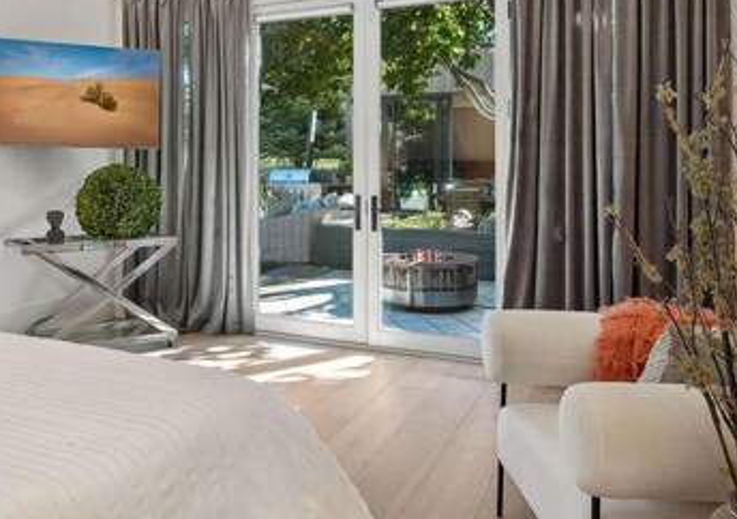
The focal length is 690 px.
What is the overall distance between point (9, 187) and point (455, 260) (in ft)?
9.12

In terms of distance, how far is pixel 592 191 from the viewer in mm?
3656

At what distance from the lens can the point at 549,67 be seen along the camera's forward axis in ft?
12.1

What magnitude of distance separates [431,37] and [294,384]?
218 cm

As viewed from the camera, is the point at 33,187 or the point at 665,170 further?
the point at 33,187

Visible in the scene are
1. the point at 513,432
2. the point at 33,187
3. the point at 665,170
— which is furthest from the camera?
the point at 33,187

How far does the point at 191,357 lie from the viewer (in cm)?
402

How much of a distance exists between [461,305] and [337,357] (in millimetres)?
819

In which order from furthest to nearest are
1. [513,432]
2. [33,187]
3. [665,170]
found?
[33,187] → [665,170] → [513,432]

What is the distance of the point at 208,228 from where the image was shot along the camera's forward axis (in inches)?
178

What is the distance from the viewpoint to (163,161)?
463 centimetres

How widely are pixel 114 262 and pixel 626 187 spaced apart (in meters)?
2.96

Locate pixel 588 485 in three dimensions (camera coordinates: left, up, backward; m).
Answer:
(-0.44, -0.46, -1.55)

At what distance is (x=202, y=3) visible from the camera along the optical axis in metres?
4.41

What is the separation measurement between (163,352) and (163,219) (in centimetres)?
103

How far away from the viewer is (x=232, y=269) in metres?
4.53

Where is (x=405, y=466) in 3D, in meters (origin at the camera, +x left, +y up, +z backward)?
(-0.12, -0.76, -2.69)

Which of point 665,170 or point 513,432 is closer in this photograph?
point 513,432

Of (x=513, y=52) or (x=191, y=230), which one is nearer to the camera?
(x=513, y=52)

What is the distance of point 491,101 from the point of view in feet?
13.2

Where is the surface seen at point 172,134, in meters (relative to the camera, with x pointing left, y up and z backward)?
(1.36, 0.87, -4.60)

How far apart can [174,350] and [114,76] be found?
176 cm

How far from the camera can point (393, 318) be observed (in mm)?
4429
